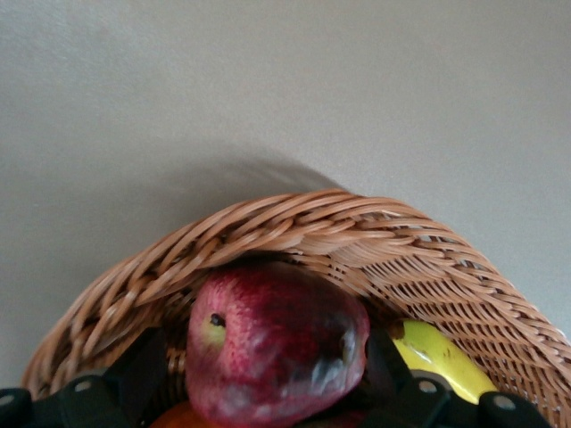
For alignment with the banana, would you move the gripper left or right?

right

Quick one: gripper-relative move to the apple at (278,336), all three components?

right: 0.7 centimetres, up: 2.2 centimetres and back: 3.6 centimetres

What's the image-vertical offset of the banana from the gripper's line in the wrist camera?

down: 0.8 centimetres

tcp to the banana along the approach axis, how far

1.7 centimetres

